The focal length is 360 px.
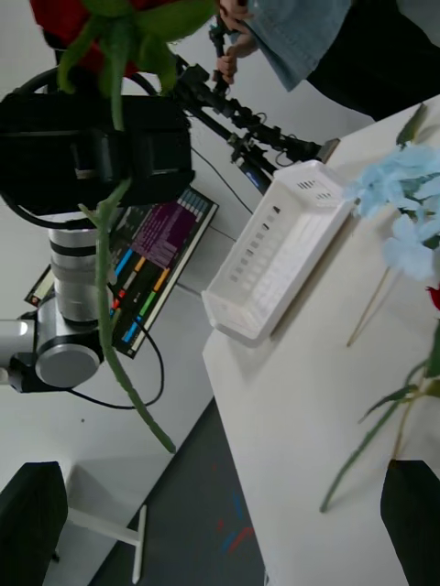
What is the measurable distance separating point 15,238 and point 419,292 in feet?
7.442

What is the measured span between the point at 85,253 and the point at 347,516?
1.301 feet

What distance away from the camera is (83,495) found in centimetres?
284.1

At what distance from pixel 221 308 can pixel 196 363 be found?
6.274ft

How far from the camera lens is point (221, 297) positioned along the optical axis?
0.928 meters

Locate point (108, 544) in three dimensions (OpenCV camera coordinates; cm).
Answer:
(-86.4, 203.0, 288.7)

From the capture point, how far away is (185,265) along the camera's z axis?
2.209 metres

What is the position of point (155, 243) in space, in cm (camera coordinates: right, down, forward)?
(-36.0, -30.8, 216.8)

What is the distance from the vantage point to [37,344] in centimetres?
47.0

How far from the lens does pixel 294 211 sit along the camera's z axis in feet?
2.931

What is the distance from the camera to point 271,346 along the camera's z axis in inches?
27.62

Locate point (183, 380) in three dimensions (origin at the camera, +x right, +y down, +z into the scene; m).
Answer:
(-0.236, 0.645, 2.697)

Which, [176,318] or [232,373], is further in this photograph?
[176,318]

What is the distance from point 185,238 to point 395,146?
1641 mm

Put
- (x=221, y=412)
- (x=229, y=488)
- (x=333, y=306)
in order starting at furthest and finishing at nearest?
(x=229, y=488) > (x=221, y=412) > (x=333, y=306)

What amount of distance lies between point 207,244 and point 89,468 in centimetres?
196.8

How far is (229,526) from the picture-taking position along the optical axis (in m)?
1.762

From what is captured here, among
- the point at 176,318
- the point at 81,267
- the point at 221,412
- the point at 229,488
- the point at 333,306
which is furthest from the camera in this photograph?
the point at 176,318

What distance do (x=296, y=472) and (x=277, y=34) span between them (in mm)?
1285

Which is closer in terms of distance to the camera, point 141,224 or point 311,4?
point 311,4

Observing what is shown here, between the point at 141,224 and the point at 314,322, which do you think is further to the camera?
the point at 141,224

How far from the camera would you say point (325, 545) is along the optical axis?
1.191 ft

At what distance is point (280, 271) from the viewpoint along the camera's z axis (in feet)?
2.747
